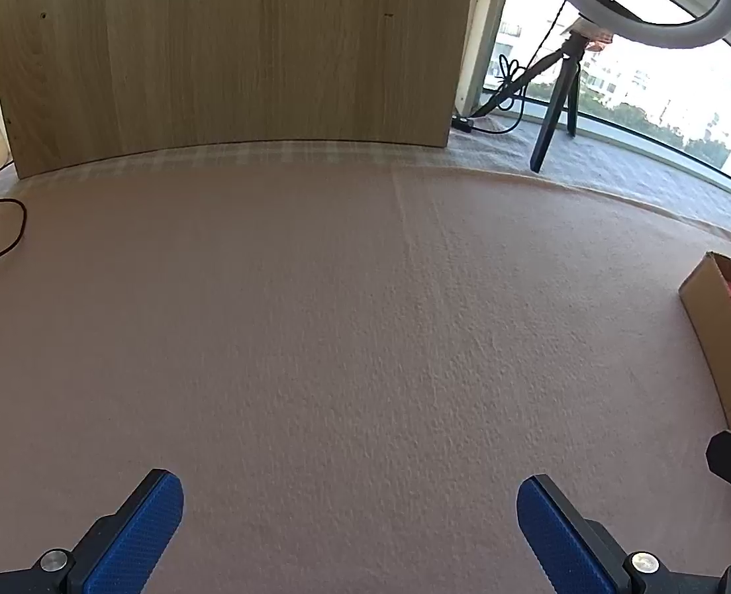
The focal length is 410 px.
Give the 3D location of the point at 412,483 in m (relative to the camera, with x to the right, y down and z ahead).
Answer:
(0.028, 0.105, 0.213)

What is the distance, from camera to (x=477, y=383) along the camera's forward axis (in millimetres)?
260

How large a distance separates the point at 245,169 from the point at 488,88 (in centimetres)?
34.1

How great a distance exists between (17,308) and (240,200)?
0.747 ft

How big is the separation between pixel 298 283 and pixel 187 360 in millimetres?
99

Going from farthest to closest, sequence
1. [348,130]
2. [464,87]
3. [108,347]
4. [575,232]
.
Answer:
[464,87], [348,130], [575,232], [108,347]

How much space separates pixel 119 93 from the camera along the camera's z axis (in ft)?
1.167

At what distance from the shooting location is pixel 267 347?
0.854 feet

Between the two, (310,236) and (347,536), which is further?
(310,236)

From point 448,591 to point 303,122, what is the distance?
0.445 metres

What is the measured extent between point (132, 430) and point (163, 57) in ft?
1.223

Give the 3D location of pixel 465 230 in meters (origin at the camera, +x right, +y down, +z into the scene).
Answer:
(0.089, -0.061, 0.358)

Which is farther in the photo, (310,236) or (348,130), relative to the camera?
(348,130)

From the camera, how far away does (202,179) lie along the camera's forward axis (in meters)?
0.376

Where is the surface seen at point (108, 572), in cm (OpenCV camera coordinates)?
(-4.9, 5.1, 5.3)

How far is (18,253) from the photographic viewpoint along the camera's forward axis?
297 mm

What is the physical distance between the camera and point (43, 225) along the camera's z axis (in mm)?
325

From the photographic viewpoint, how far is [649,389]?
0.272m

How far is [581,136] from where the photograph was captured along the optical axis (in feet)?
1.887

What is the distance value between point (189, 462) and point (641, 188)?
65.9 centimetres

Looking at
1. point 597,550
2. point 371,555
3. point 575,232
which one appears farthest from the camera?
point 575,232

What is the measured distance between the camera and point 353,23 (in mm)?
353

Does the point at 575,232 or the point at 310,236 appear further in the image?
the point at 575,232
